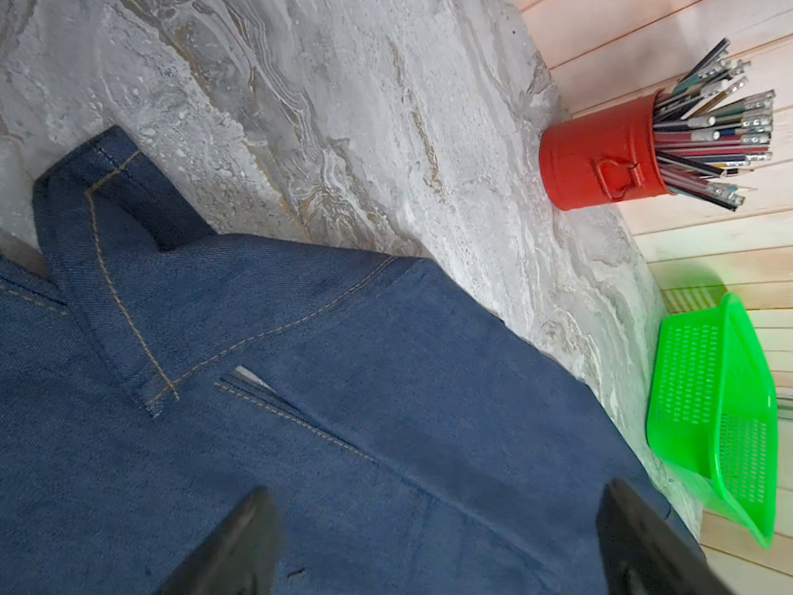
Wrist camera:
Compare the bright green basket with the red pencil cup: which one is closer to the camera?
the red pencil cup
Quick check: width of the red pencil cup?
0.111 metres
